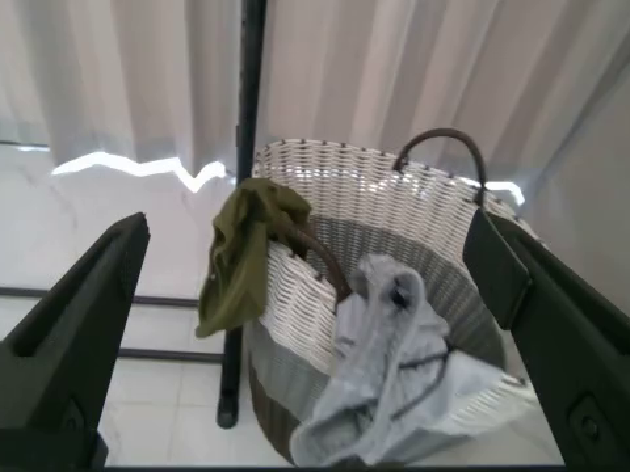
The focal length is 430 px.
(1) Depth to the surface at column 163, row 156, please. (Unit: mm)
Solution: The distance between the lens and the surface at column 163, row 156 is 1380 mm.
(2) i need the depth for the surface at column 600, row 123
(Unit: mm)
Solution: The surface at column 600, row 123 has a depth from the camera of 1143 mm.
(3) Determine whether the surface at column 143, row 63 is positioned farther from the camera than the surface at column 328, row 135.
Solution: nope
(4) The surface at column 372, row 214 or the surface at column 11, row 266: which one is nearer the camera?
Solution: Comparing how far the surface at column 372, row 214 and the surface at column 11, row 266 are from the camera, the nearer is the surface at column 372, row 214.
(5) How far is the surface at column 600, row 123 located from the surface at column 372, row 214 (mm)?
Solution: From the surface at column 600, row 123 to the surface at column 372, row 214 it is 762 mm.
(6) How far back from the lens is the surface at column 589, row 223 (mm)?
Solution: The distance from the camera to the surface at column 589, row 223 is 1116 mm.
